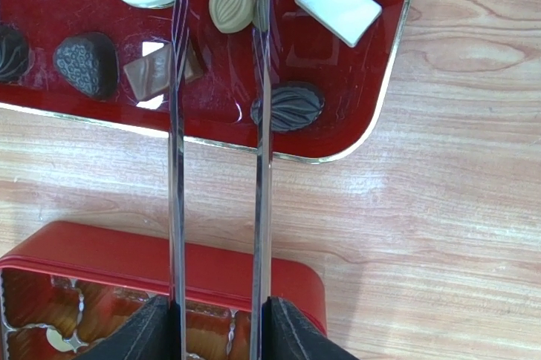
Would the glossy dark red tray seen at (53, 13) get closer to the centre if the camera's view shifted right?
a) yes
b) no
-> b
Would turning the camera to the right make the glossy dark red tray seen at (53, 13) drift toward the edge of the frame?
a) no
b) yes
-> b
